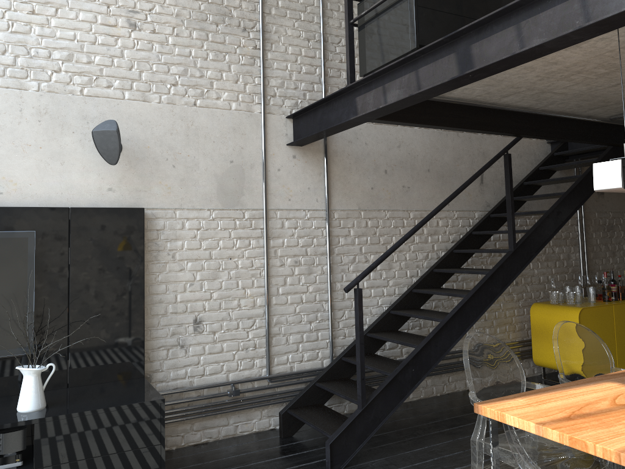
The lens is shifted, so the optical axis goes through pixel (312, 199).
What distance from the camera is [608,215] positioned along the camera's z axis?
6.43m

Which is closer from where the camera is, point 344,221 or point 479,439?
point 479,439

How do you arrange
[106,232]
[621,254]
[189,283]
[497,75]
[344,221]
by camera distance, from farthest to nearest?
[621,254] → [344,221] → [189,283] → [106,232] → [497,75]

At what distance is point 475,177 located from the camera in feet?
13.8

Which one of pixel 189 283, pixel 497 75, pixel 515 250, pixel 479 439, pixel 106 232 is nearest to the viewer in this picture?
pixel 479 439

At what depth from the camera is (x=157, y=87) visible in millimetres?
4021

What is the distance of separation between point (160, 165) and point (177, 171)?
0.14 meters

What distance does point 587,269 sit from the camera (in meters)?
6.12

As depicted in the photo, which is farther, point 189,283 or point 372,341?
point 372,341

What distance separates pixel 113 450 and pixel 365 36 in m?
2.96

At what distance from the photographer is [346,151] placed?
4757mm

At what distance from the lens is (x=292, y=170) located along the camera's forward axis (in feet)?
14.7

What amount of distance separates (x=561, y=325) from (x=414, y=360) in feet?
3.46

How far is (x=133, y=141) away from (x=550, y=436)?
10.4 ft

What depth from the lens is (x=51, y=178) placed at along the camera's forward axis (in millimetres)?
3631

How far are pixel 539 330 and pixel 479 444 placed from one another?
3154 mm

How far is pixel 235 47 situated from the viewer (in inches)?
171

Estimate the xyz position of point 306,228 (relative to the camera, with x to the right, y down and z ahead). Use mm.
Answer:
(-54, 245, 4513)

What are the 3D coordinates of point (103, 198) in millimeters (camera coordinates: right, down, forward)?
(-1461, -4, 3774)

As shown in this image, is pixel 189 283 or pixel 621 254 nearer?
pixel 189 283

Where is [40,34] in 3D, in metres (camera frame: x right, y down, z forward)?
(-1.85, -1.12, 3.67)

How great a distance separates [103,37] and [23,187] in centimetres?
120

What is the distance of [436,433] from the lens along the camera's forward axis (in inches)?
159
